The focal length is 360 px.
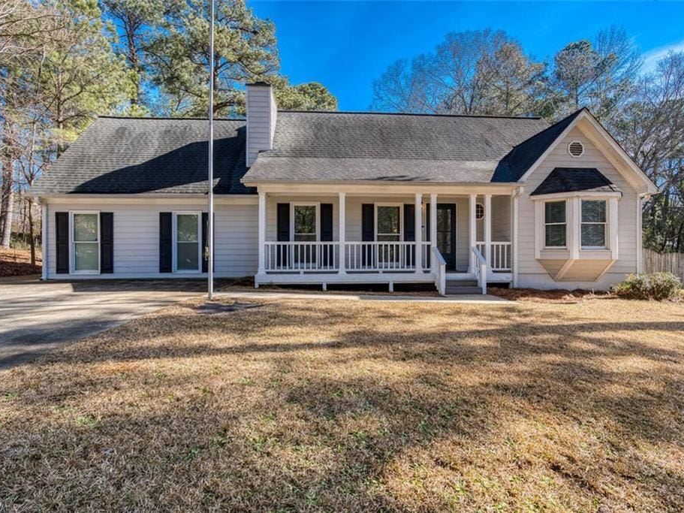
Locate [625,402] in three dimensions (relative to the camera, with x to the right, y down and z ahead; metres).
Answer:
(2.54, 1.31, 3.26)

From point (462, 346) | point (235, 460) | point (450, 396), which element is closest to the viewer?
point (235, 460)

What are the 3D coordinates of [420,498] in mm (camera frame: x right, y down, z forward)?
(432, 1325, 1997)

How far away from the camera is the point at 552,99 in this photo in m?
23.0

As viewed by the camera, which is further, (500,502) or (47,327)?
(47,327)

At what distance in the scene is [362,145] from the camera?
12.6 m

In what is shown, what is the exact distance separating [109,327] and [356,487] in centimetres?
478

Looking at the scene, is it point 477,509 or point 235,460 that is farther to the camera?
point 235,460

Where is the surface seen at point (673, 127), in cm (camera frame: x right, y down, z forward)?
(1800, -703, 1981)

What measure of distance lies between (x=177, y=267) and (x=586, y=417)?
11.6 meters

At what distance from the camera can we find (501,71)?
23555 millimetres

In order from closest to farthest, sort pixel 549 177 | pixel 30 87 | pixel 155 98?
1. pixel 549 177
2. pixel 30 87
3. pixel 155 98

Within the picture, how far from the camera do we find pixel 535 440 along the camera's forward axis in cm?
262

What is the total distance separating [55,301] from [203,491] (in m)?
7.49

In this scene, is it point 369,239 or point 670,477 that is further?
point 369,239

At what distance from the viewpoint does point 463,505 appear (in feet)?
6.43

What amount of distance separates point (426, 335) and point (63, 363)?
4467 mm

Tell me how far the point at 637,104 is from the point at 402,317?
23.6m

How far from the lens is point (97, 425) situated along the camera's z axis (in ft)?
8.70

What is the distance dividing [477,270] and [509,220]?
208 centimetres

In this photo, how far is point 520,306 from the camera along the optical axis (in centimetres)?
795

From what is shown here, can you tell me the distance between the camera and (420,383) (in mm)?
3572

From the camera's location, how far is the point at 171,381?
3461 millimetres
